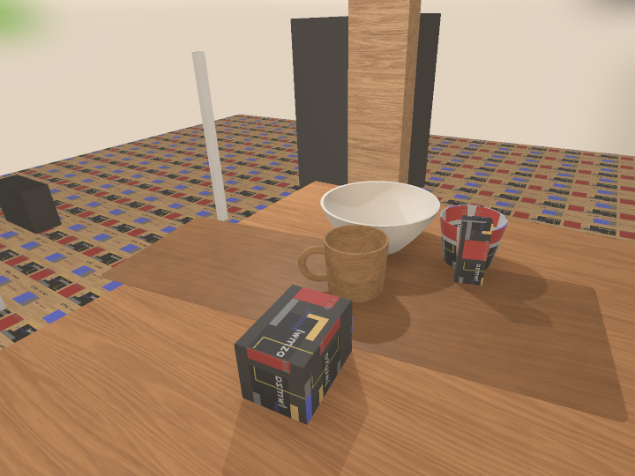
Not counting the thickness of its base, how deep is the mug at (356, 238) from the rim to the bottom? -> 0.069 metres
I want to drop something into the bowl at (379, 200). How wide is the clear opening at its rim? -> 0.169 metres
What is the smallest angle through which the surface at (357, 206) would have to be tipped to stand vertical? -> 35 deg
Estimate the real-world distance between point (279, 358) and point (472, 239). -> 0.299 metres
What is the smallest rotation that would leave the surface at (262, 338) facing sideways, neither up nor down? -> 90 deg
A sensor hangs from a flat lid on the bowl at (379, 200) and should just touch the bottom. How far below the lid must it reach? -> 0.062 metres
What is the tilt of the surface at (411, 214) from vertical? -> 36 deg
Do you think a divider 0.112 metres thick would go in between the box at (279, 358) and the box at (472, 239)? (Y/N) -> Y
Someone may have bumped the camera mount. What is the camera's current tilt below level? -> 27 deg
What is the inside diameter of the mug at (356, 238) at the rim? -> 0.076 metres
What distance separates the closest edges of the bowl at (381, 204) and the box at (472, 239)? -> 0.048 metres
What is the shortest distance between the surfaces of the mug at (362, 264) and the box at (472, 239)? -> 0.090 metres
